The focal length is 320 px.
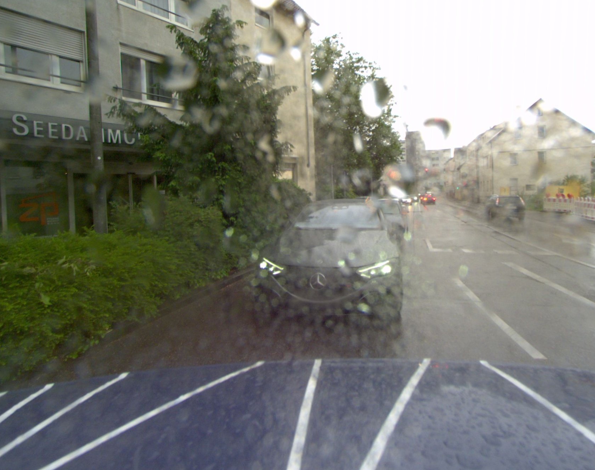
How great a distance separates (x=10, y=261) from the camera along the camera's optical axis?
11.2ft

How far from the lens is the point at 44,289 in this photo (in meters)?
3.38

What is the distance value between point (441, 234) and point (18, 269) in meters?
13.2

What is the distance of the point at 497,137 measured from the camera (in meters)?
34.1

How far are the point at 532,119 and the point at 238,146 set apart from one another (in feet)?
129

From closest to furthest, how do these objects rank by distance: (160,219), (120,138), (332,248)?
1. (332,248)
2. (160,219)
3. (120,138)

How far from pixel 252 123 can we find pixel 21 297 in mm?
4811

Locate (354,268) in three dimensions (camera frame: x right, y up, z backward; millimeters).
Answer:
(687, -380, -3818)

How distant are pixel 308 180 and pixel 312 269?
14514 millimetres

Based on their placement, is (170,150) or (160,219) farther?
(170,150)

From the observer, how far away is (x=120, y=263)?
14.2 feet

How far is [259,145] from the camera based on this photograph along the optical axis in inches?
289

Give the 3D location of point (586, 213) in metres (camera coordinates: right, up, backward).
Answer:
(16.26, 1.17, -16.95)

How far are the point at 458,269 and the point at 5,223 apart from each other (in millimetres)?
12088

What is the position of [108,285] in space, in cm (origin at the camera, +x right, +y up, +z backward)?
(-214, -55, -393)

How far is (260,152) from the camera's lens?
731cm

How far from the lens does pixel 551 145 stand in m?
32.6

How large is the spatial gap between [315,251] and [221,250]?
2.37 m

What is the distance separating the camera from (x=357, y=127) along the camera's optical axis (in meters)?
27.9

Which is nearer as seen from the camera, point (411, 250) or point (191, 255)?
point (191, 255)

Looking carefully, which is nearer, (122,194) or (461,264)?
(461,264)

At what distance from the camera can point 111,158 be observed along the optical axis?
1076 cm

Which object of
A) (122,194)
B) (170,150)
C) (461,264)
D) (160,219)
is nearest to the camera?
(160,219)
